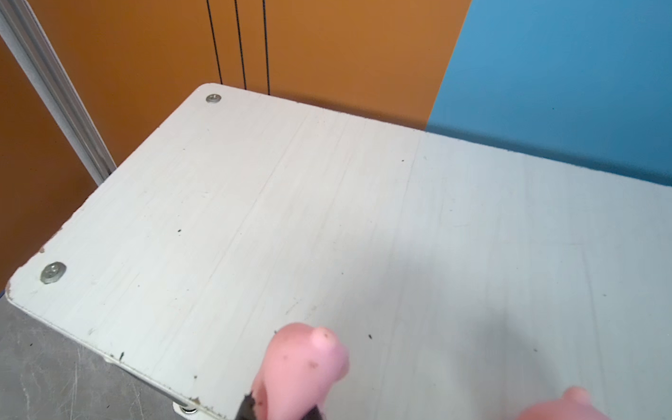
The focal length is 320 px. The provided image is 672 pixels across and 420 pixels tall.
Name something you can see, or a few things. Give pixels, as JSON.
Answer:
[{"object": "small pink pig", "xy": [302, 365]}]

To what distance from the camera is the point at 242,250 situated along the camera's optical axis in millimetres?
161

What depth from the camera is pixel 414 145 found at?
0.745ft

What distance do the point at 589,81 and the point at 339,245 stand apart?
1.008ft

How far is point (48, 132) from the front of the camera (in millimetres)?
515

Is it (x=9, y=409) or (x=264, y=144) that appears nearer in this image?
(x=264, y=144)

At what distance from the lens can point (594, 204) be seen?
208 mm

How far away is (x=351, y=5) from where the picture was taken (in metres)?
0.340

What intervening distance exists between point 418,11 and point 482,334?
0.954 ft

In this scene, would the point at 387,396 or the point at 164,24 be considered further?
the point at 164,24

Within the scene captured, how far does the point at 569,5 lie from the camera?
1.015ft

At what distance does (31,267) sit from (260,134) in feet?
0.500

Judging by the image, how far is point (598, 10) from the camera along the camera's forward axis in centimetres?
30.8

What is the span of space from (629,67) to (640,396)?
28.9 centimetres

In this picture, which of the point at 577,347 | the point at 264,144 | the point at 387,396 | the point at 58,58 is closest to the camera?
the point at 387,396

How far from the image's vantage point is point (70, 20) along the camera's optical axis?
42.5cm

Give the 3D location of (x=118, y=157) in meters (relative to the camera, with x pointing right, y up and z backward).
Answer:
(-0.471, 0.108, -0.626)

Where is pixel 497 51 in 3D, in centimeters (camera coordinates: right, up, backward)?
(14.5, 13.7, -34.2)
